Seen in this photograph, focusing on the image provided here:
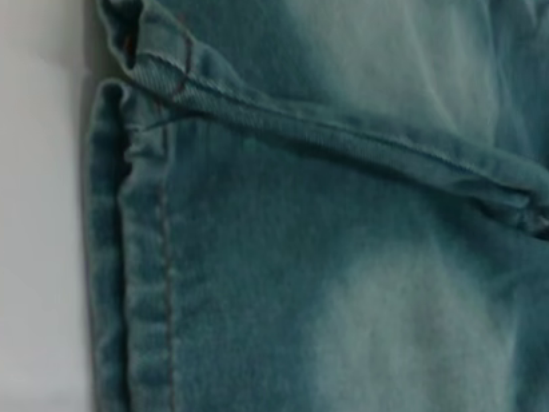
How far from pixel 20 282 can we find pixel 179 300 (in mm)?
46

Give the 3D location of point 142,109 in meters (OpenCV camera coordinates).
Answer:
(-0.035, -0.026, 0.215)

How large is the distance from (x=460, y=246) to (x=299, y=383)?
12.8cm

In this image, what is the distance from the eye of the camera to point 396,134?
26.6 centimetres

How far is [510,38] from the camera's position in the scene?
1.452 ft

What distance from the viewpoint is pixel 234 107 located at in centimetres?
23.0

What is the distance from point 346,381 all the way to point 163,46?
5.21 inches

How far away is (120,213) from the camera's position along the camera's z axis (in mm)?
211

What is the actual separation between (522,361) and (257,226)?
0.199m

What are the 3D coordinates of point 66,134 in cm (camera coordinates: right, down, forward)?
(-5.4, -1.8, 21.0)

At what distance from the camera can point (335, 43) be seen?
12.24 inches

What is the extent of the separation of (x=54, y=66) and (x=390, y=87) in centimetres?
16.2

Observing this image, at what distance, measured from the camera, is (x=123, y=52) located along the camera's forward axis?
0.695 ft

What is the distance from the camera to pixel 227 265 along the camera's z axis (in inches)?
9.41

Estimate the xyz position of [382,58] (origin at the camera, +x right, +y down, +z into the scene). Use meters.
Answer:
(0.044, -0.060, 0.336)

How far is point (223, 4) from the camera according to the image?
265 millimetres

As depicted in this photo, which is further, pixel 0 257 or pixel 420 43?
pixel 420 43

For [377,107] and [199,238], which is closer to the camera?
[199,238]

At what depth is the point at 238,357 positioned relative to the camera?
0.237m

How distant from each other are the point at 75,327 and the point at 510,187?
0.199 metres
